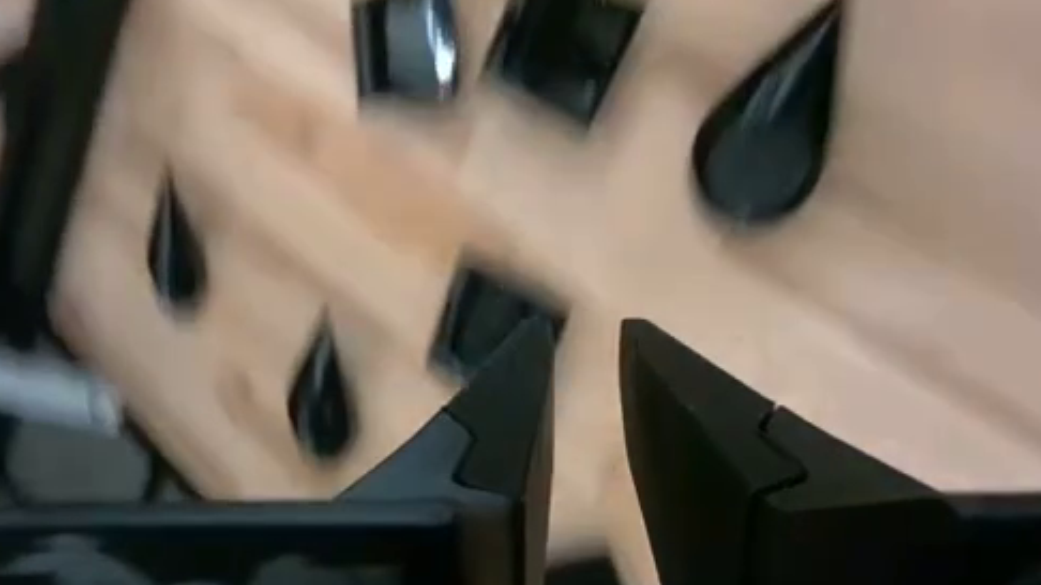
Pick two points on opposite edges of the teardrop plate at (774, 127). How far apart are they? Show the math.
True size ~ 3.9 cm
Edges: (752, 75), (826, 149)
Size in pixels = sqrt((826 - 752)**2 + (149 - 75)**2) = 105 px
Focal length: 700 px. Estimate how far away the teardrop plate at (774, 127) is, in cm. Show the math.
Depth = focal length * true size / size in pixels = 700 * 3.9 / 105 = 26.0 cm
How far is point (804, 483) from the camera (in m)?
0.061
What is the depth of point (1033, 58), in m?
0.238
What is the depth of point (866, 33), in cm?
26.1
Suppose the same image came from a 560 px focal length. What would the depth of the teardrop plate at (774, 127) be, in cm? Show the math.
Depth = focal length * true size / size in pixels = 560 * 3.9 / 105 = 20.8 cm
